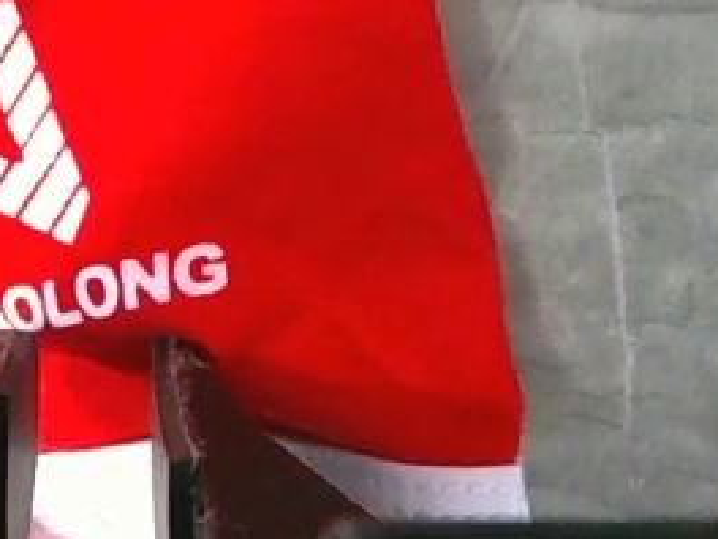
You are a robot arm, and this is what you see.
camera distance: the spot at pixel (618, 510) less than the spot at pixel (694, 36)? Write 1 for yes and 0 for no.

0

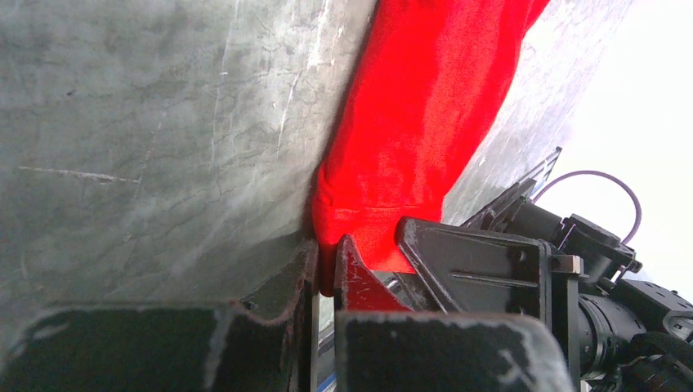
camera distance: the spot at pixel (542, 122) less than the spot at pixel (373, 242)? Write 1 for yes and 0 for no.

0

